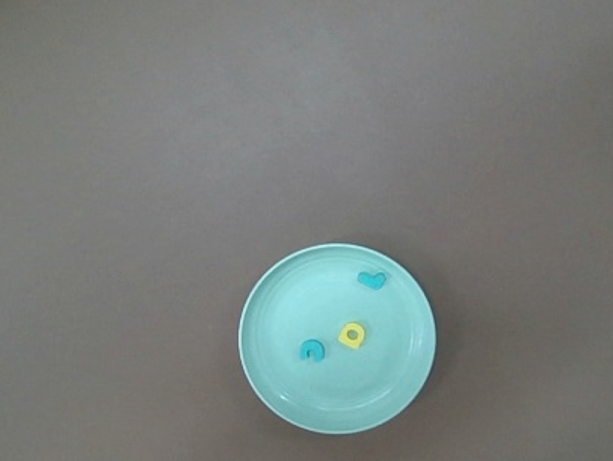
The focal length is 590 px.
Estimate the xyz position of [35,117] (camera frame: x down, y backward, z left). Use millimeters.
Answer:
(-111, -601, 268)

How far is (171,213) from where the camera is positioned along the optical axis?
60.3 centimetres

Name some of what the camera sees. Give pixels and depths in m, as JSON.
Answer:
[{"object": "green plate", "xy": [292, 392], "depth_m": 0.605}]

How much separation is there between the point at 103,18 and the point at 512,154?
0.422 m

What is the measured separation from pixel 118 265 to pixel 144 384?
13.0cm

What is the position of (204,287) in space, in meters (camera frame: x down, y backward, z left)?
(0.060, -0.608, 0.105)

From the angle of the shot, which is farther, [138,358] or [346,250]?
[138,358]

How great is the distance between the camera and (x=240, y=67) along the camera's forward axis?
1.930 feet

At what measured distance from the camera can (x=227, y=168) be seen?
0.597 metres

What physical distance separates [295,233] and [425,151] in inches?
6.04

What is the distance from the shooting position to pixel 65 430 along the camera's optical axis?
0.627 m

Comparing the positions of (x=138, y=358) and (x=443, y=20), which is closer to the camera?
(x=443, y=20)

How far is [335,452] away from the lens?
2.025 feet

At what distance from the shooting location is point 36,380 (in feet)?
2.047

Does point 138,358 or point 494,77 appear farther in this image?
point 138,358

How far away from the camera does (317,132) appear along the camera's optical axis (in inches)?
23.23

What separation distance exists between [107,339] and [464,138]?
0.421m

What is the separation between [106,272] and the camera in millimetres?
611
